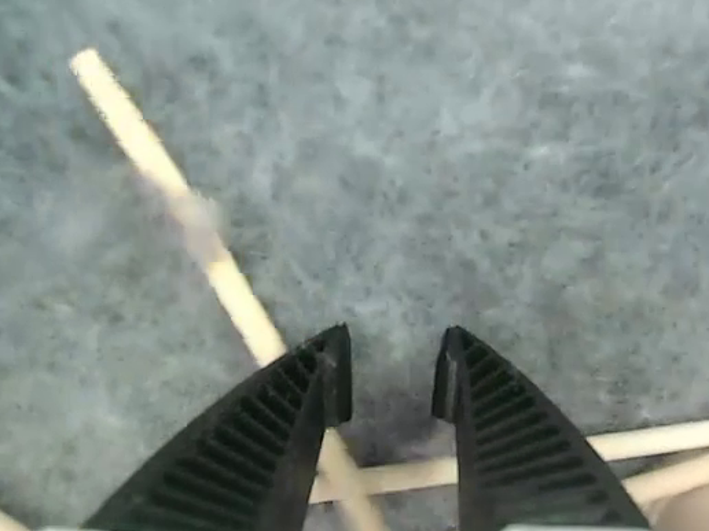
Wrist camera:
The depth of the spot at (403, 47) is one hundred twenty-one millimetres.
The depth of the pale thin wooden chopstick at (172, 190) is one hundred twenty-five millimetres.
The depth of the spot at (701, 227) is one hundred forty-three millimetres.
